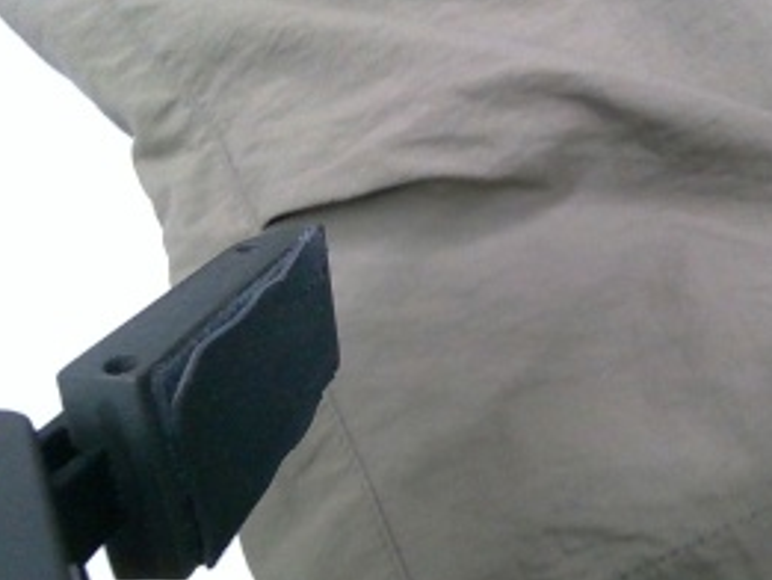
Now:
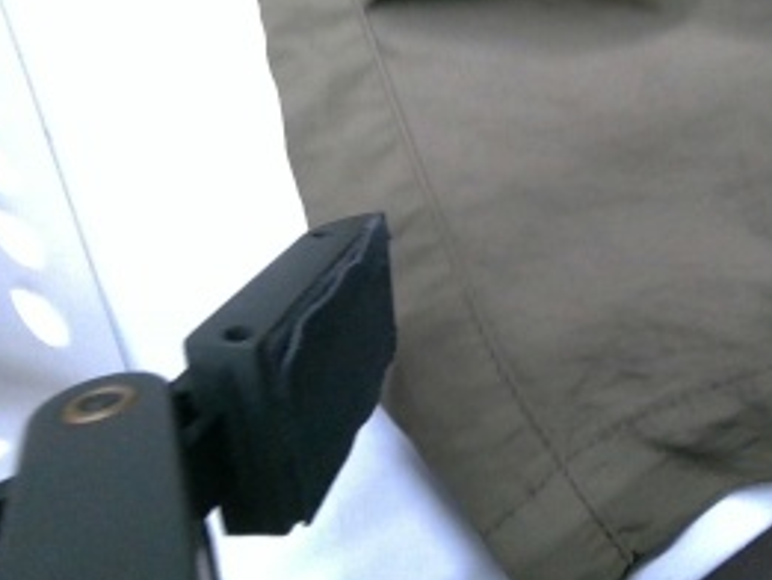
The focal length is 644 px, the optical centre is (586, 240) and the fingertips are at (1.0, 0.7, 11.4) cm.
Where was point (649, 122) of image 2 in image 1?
[545, 302]
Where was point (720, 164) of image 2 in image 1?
[615, 337]
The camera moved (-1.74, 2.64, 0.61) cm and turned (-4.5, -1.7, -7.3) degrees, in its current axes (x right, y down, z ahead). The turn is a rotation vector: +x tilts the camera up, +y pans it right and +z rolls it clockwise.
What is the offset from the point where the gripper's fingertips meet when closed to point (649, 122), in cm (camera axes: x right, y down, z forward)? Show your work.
Match in image 1: (545, 302)
Lens distortion: small
With the camera's turn undone = (545, 302) rotated by (4.5, 1.7, 7.3) degrees = (560, 247)
Parallax in y = 247 − 122 = 125 px
Pixels from centre = 247 − 240 = 7 px
Depth = (focal length × move down − pixels from centre × move ahead) ÷ parallax = (644 × 2.64 − 7 × 0.61) ÷ 125 = (1700.16 − 4.27) ÷ 125 = 1695.89 ÷ 125 = 13.6 cm
Right of the camera = (x − centre x) × depth ÷ focal length = (649 − 586) × 13.6 ÷ 644 = 1.3 cm
Down from the camera = (y − centre y) × depth ÷ focal length = (122 − 240) × 13.6 ÷ 644 = -2.5 cm
Offset = (right, down, depth) − fingertips = (1.3, -2.5, 13.6) − (1.0, 0.7, 11.4) = (0.3, -3.2, 2.2) cm
Would closing now pinch that exact spot? no
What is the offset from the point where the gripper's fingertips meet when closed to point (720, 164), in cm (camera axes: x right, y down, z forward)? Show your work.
Match in image 1: (615, 337)
Lens distortion: small
With the camera's turn undone = (615, 337) rotated by (4.5, 1.7, 7.3) degrees = (625, 290)
Parallax in y = 290 − 164 = 126 px
Pixels from centre = 290 − 240 = 50 px
Depth = (focal length × move down − pixels from centre × move ahead) ÷ parallax = (644 × 2.64 − 50 × 0.61) ÷ 126 = (1700.16 − 30.5) ÷ 126 = 1669.66 ÷ 126 = 13.3 cm
Right of the camera = (x − centre x) × depth ÷ focal length = (720 − 586) × 13.3 ÷ 644 = 2.8 cm
Down from the camera = (y − centre y) × depth ÷ focal length = (164 − 240) × 13.3 ÷ 644 = -1.6 cm
Offset = (right, down, depth) − fingertips = (2.8, -1.6, 13.3) − (1.0, 0.7, 11.4) = (1.8, -2.3, 1.9) cm
Would closing now pinch that exact spot? no
